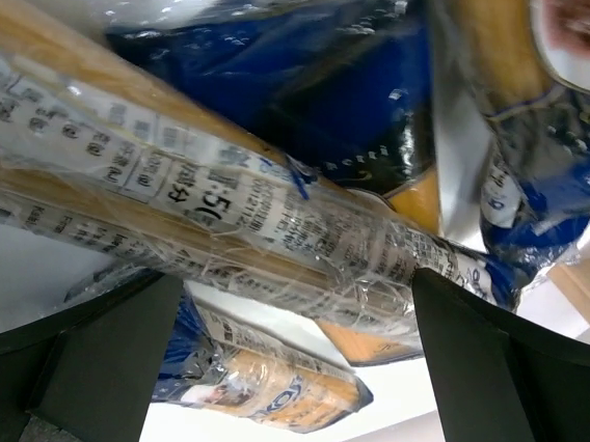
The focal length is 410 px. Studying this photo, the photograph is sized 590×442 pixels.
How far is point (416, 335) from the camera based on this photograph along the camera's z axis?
172 millimetres

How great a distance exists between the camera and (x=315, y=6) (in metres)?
0.100

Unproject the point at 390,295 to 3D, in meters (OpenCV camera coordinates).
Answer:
(0.034, 0.027, 0.146)

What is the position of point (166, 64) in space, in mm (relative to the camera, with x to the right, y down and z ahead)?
(-33, -40, 106)

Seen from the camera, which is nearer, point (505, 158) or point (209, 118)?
point (209, 118)

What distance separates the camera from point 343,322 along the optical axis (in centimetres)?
15.2

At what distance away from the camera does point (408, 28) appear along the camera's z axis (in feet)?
0.336

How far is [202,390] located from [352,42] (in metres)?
0.179

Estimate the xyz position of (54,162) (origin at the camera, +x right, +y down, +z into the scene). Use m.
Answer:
(-0.049, -0.012, 0.084)

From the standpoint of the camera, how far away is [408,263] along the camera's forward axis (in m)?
0.144

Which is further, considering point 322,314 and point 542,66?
point 322,314

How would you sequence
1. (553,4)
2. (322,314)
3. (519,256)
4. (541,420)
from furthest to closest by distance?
(519,256)
(322,314)
(553,4)
(541,420)

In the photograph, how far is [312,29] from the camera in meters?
0.102

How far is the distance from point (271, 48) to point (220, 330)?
0.145m

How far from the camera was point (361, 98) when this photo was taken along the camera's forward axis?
11.6 cm

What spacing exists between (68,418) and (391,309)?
4.20 inches

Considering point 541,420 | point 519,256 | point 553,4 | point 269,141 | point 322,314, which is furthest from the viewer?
point 519,256

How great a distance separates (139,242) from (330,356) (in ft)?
0.790

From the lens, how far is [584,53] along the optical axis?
0.099 m

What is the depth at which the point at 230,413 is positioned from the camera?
252 millimetres

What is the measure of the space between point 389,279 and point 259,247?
5.2 centimetres

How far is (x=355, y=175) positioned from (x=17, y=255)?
0.128 m

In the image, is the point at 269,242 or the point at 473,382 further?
the point at 269,242
